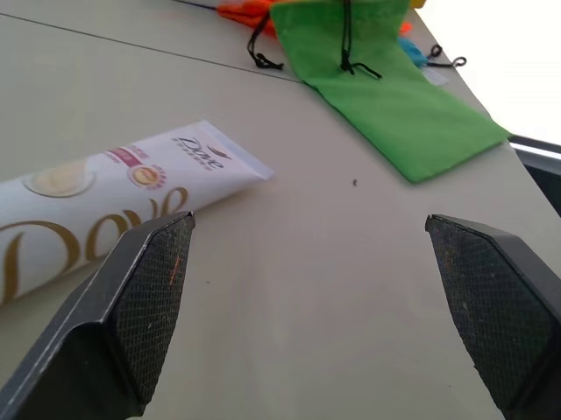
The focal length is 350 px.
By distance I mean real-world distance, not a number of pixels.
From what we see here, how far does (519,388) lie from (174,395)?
0.109 metres

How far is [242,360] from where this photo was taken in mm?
141

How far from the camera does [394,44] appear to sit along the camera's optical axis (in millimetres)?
390

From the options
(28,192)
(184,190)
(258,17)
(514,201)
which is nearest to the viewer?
(28,192)

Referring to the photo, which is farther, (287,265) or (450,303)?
(287,265)

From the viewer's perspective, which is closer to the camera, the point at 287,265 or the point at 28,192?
the point at 28,192

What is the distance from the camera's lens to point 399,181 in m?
0.256

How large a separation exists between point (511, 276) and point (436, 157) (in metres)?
0.234

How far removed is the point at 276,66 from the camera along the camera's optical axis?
1.068ft

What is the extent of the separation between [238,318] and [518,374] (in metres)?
0.110

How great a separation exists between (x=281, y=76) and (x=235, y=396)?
0.912ft

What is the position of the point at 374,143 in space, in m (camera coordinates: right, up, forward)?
(0.077, 0.053, 0.276)

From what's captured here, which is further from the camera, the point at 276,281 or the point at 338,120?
the point at 338,120

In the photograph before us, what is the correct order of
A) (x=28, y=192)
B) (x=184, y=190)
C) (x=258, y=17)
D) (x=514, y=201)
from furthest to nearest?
(x=258, y=17) → (x=514, y=201) → (x=184, y=190) → (x=28, y=192)

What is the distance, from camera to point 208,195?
177mm

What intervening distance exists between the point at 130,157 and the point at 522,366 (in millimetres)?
165

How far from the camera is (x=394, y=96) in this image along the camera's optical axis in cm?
33.8

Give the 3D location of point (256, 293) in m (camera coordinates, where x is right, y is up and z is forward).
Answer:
(-0.010, -0.040, 0.165)

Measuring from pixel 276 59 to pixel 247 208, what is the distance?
7.99 inches

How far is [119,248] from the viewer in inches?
2.79

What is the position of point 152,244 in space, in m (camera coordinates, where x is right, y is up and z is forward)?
(-0.026, -0.007, 0.074)

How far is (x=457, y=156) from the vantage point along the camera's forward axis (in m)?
0.292

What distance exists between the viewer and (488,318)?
7.3cm
